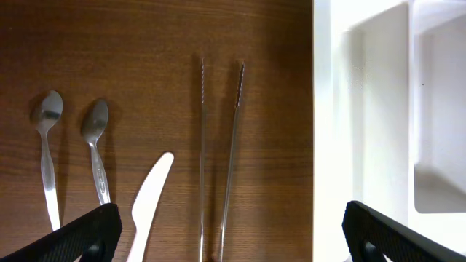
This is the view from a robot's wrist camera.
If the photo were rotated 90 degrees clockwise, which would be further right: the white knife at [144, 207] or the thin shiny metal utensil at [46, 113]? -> the thin shiny metal utensil
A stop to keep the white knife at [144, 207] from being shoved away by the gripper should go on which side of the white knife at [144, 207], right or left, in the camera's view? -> left
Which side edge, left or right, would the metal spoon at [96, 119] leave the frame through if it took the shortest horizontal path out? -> left
